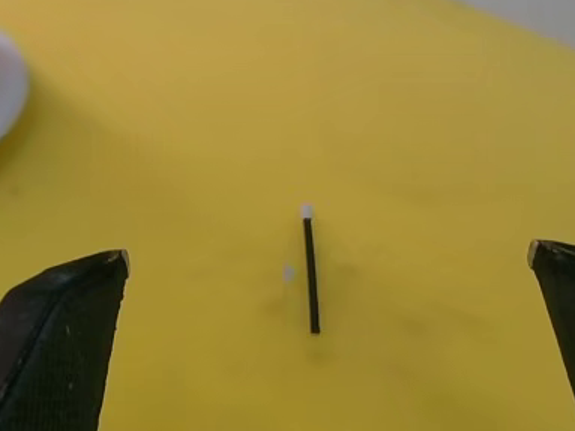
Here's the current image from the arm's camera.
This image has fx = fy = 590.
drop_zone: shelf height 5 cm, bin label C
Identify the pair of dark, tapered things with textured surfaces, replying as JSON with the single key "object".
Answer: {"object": "gripper fingers"}
Checking: how far is the match located at (311,274) from the spot at pixel (90,262) (inches)? Roughly is fine. Leave out the unit.
Answer: 4
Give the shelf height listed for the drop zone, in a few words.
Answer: 5 cm
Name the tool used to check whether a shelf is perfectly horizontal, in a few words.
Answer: a spirit level
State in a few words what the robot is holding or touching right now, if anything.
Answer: nothing
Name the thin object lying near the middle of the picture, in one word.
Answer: stick
